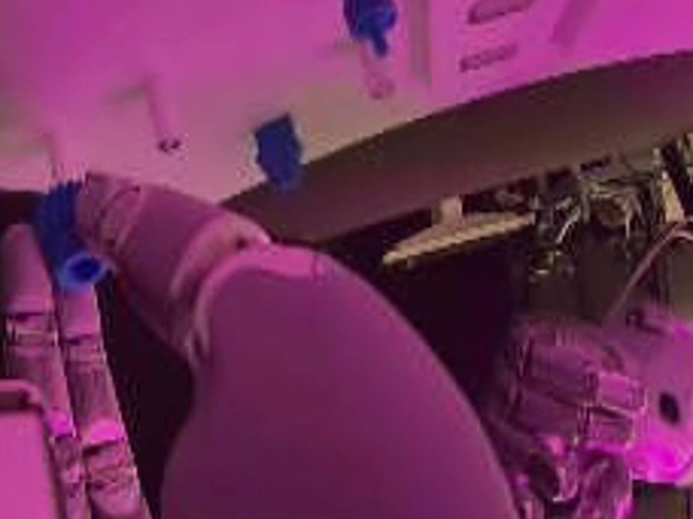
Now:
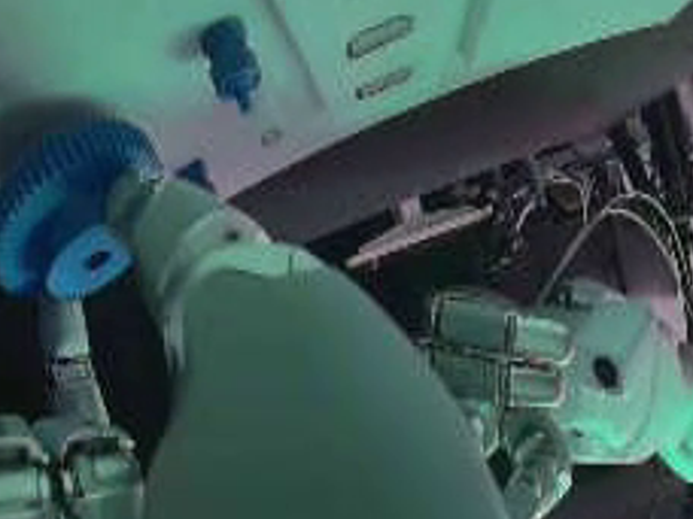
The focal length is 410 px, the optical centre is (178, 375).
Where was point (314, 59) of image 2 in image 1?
[437, 16]
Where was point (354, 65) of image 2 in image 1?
[471, 31]
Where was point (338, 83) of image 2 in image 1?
[451, 48]
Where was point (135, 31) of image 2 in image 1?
out of view
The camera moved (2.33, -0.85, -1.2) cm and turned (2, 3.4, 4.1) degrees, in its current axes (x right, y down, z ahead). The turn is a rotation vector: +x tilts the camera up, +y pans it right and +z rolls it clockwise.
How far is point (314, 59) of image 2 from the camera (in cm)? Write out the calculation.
Match in image 1: (437, 16)
Lens distortion: too large to triangulate
Estimated depth ≈ 10.9 cm
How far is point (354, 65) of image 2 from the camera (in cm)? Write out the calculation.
Match in image 1: (471, 31)
Lens distortion: too large to triangulate
Estimated depth ≈ 11.7 cm
